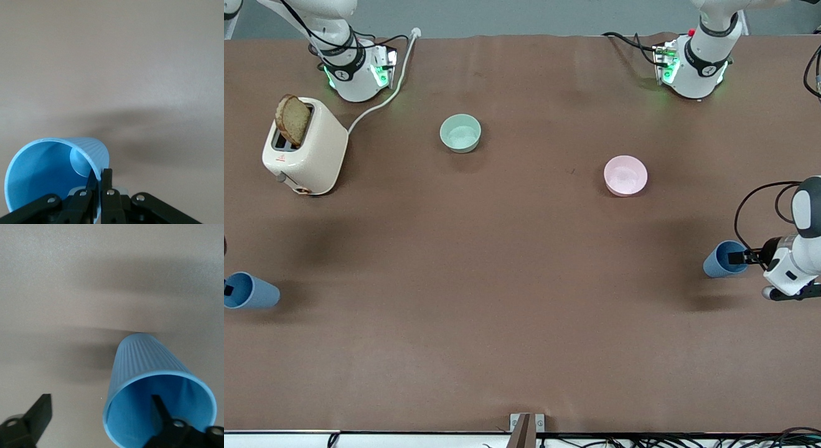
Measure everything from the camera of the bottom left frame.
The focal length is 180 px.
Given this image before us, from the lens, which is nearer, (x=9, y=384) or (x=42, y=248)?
(x=42, y=248)

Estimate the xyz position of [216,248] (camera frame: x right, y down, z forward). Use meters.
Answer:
(0.109, -0.091, 0.188)

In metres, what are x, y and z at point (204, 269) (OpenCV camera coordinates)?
(0.100, -0.072, 0.195)

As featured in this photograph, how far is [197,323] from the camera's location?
21.8 centimetres

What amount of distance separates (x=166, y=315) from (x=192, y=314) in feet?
0.101

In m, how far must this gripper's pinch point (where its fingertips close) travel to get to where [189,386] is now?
0.084

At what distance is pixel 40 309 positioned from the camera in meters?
0.210

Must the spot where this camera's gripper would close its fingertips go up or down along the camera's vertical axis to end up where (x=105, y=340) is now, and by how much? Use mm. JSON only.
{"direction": "up", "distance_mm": 59}

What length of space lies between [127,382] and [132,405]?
83 mm

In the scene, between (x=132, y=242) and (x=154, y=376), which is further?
(x=154, y=376)

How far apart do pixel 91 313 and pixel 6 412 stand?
0.203 metres

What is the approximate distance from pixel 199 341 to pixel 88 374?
15.1 centimetres

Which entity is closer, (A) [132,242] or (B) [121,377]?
(B) [121,377]

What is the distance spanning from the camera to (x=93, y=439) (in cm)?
29.2

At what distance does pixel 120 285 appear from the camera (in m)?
0.201

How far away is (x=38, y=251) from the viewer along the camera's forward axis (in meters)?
0.187

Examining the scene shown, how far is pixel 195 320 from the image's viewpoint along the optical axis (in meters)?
0.217

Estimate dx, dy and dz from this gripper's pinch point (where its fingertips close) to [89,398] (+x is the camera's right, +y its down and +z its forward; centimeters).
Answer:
(-2.2, 2.7, 9.6)

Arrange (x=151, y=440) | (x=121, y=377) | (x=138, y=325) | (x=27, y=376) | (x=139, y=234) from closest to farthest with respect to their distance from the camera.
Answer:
(x=151, y=440) → (x=121, y=377) → (x=139, y=234) → (x=138, y=325) → (x=27, y=376)

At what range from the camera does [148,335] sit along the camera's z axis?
0.218m

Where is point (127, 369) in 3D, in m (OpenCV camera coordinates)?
(0.012, 0.026, 0.138)

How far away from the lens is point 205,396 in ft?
0.455

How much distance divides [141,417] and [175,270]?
6.26 inches

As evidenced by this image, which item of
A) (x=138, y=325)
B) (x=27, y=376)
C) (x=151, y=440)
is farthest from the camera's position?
(x=27, y=376)

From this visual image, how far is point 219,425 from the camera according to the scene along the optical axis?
28.2 cm

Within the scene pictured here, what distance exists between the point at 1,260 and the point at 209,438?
0.235 metres

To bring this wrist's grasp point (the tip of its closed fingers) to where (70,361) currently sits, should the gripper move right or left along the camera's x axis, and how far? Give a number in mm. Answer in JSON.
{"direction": "left", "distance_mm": 44}
